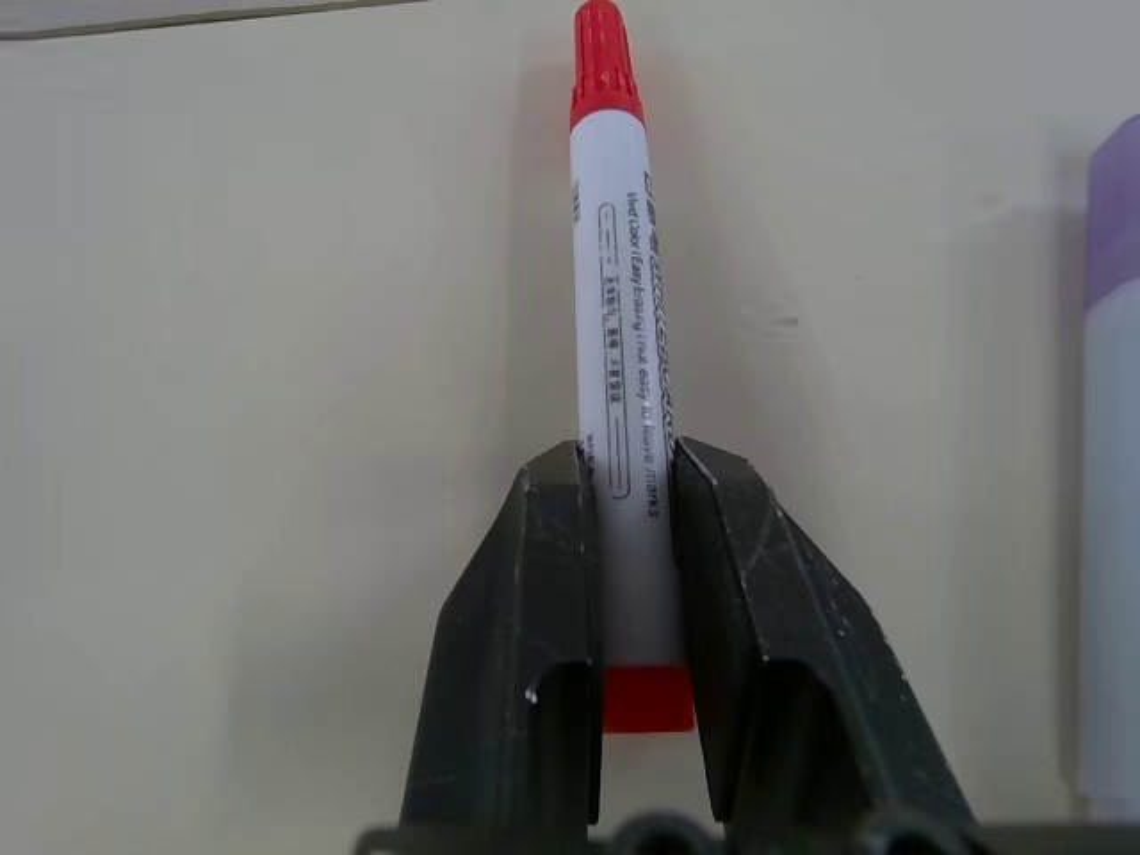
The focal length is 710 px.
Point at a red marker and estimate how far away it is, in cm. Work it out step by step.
Pixel: (627, 374)
Endpoints: (578, 370), (667, 363)
Apparent size = sqrt((667 - 578)^2 + (370 - 363)^2) = 89 px
True size ≈ 1.2 cm
Depth = focal length * true size / apparent size = 710 * 1.2 / 89 = 9.6 cm
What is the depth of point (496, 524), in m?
0.077
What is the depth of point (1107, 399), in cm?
10.7
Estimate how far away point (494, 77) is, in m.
0.139
